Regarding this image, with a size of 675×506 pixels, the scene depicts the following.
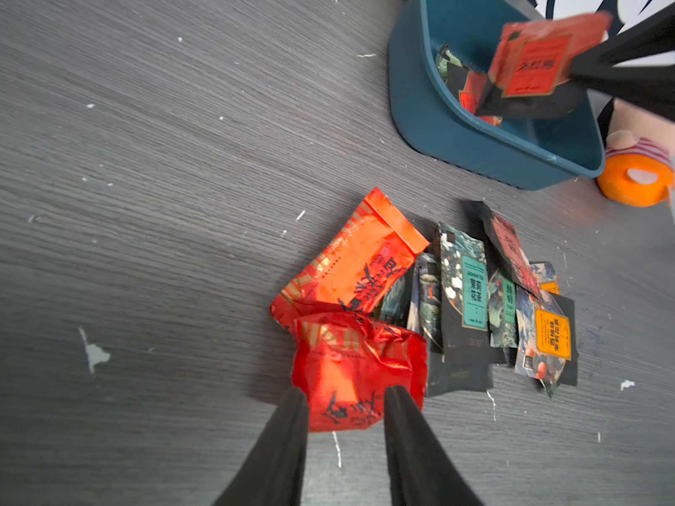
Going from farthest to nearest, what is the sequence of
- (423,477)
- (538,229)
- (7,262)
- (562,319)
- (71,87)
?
(538,229) → (562,319) → (71,87) → (7,262) → (423,477)

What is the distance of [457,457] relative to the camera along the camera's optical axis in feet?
0.688

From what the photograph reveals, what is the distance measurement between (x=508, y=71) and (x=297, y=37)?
0.180 meters

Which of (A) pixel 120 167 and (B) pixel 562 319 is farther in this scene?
(B) pixel 562 319

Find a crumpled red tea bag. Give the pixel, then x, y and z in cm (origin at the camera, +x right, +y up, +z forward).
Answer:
[358, 364], at (1.2, -5.7, 15.7)

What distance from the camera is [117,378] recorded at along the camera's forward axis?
138 mm

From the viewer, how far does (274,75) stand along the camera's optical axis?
0.703 ft

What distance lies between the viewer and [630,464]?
0.985ft

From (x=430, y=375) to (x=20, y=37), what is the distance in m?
0.296

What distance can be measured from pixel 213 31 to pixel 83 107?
0.328 feet

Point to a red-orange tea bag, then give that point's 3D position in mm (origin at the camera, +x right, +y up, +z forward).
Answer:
(542, 57), at (159, 143, 215)

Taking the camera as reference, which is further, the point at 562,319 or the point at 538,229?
the point at 538,229

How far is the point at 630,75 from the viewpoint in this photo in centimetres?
18.0

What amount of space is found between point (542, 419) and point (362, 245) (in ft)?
0.765

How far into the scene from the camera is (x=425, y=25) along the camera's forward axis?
200mm

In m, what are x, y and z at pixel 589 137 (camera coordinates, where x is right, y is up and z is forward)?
(0.272, 0.117, 0.301)

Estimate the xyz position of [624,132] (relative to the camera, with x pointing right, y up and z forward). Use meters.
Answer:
(0.396, 0.157, 0.384)

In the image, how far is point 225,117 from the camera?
0.622 ft

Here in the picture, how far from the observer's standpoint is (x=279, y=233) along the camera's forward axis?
0.618 ft
